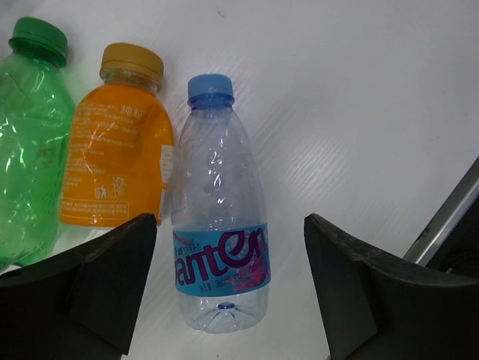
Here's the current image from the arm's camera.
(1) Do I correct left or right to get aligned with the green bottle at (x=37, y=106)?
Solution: left
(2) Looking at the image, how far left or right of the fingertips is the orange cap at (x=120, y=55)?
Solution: 69 mm to the left
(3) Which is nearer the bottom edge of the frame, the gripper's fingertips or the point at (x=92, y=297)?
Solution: the point at (x=92, y=297)
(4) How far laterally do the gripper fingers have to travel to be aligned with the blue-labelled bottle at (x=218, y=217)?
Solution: 7 mm to the left
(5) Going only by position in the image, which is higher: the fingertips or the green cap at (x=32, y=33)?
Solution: the green cap at (x=32, y=33)
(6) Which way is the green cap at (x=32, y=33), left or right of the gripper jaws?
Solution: left
